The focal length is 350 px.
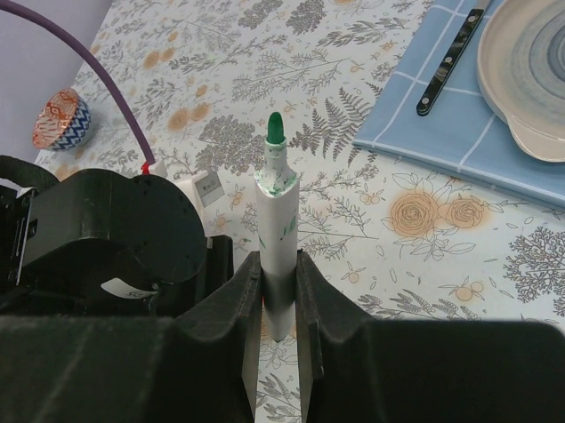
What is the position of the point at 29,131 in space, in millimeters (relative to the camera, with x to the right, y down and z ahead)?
(-519, -166, 713)

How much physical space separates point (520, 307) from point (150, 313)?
0.862ft

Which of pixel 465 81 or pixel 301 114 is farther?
pixel 301 114

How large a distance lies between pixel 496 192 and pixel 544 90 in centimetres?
9.1

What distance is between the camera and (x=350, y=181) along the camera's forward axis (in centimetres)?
34.9

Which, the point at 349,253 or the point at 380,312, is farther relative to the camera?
the point at 349,253

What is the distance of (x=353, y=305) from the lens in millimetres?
89

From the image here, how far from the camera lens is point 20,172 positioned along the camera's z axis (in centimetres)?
18.9

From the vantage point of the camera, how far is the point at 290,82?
435 millimetres

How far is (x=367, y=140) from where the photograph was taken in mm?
341

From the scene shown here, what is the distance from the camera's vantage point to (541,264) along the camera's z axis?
0.252m

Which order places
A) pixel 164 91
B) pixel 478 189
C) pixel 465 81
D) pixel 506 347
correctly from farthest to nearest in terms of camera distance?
pixel 164 91 → pixel 465 81 → pixel 478 189 → pixel 506 347

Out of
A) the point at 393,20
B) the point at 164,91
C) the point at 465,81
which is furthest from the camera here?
the point at 164,91

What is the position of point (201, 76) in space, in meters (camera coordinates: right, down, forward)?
(-0.122, -0.203, 0.526)

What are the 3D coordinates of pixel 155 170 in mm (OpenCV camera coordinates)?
(-109, -36, 300)

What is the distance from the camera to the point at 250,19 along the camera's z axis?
20.50 inches

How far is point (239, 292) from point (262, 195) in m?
0.028

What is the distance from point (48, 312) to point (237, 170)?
0.274 meters

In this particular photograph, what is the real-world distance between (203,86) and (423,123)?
0.328m

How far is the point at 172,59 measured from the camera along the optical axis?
1.910 ft

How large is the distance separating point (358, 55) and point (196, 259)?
327 mm

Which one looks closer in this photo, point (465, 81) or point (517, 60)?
point (517, 60)

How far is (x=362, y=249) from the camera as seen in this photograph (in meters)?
0.319
